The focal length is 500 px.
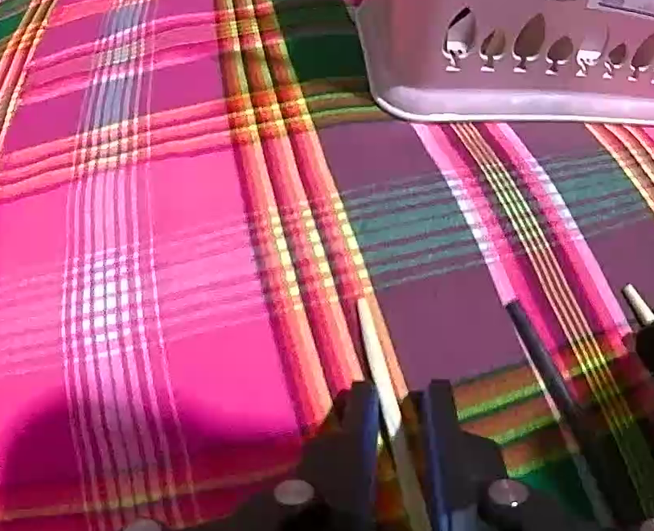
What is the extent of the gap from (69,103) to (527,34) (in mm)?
193

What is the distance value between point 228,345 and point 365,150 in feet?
0.276

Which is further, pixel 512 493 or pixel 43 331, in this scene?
pixel 43 331

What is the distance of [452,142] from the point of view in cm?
17.5

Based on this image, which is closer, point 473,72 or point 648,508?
point 648,508

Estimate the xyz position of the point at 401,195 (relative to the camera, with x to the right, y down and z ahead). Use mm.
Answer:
(24, -23, 162)

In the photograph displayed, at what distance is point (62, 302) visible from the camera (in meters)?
0.142

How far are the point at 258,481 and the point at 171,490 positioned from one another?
0.077 ft

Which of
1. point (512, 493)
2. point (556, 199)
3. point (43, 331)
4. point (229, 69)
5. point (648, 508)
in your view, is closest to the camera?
point (512, 493)

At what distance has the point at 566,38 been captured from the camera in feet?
0.505

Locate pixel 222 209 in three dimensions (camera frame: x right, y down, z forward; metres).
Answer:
(-0.035, -0.018, 0.160)

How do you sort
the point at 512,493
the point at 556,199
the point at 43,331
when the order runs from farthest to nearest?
1. the point at 556,199
2. the point at 43,331
3. the point at 512,493

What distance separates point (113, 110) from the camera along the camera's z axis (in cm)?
18.9

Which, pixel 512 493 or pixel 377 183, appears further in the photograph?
pixel 377 183

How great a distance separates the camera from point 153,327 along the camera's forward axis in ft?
0.453

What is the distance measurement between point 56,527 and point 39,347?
0.179 ft

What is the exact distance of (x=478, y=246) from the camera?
151 mm

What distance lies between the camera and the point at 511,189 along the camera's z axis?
6.40 inches

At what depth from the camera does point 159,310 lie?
141 millimetres

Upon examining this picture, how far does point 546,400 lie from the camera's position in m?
0.124

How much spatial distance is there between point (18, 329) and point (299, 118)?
0.412 feet

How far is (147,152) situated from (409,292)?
0.110 metres

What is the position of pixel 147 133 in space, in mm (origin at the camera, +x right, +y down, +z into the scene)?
(-71, -51, 181)
